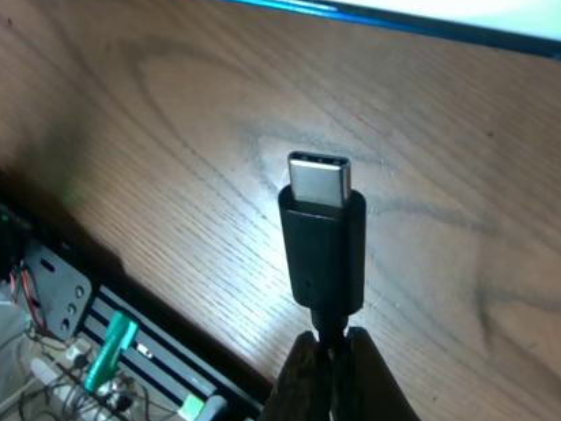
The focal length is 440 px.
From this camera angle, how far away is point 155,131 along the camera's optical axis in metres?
0.346

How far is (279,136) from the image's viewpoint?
1.020 ft

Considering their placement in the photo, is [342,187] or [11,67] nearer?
[342,187]

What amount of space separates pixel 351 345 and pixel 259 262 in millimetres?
256

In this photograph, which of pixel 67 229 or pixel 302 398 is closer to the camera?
pixel 302 398

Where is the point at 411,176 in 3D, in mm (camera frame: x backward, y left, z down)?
(-283, -87, -22)

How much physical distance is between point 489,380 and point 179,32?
328 millimetres

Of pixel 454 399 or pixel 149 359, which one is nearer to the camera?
pixel 454 399

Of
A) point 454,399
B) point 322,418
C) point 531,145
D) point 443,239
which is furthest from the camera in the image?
point 454,399

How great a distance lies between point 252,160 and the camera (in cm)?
32.2

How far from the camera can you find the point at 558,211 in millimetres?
256

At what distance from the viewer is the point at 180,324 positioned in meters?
0.378

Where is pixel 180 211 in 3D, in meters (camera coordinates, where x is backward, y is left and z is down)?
(-0.354, 0.077, 0.001)

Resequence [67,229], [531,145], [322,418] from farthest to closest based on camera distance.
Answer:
[67,229] → [531,145] → [322,418]

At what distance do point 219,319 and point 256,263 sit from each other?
0.062 meters

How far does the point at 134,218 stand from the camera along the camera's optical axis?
0.371 metres

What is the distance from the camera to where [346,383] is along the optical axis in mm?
71

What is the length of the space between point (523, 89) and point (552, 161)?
0.154 feet

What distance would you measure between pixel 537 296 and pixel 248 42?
0.837 ft

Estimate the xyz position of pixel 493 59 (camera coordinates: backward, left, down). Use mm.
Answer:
(-252, -127, -90)

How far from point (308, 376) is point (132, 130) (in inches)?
12.47

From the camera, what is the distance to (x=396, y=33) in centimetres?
26.8

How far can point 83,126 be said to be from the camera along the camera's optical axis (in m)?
0.369
